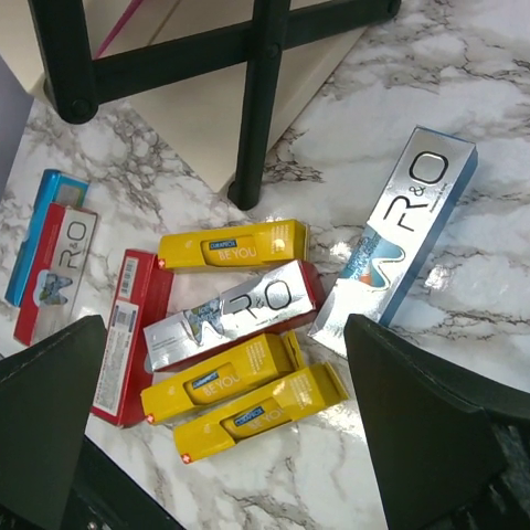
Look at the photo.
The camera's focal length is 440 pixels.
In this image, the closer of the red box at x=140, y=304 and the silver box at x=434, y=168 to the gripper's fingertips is the silver box.
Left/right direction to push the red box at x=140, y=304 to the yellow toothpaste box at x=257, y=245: right.
